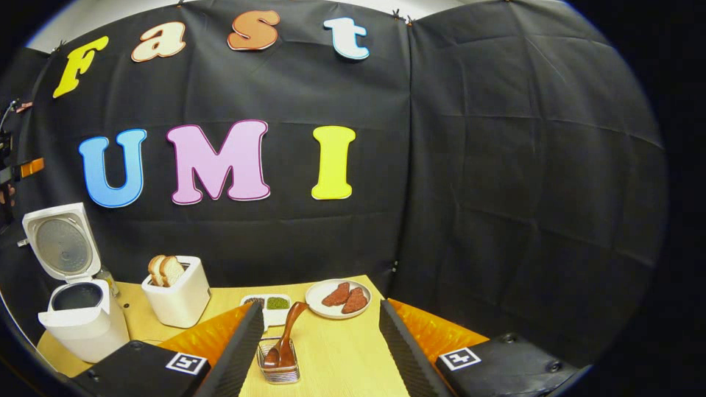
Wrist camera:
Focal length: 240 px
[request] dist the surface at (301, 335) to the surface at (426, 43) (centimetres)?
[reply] That's roughly 136.6 centimetres.
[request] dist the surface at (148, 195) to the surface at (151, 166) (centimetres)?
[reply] That's roughly 12.4 centimetres.
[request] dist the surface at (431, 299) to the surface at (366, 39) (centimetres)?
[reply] That's roughly 132.9 centimetres.
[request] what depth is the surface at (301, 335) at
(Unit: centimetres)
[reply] Its depth is about 49.6 centimetres.
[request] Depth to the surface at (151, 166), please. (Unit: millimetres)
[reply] It's roughly 603 millimetres from the lens.
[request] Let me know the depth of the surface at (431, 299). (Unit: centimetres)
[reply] The camera is 91.1 centimetres from the surface at (431, 299).
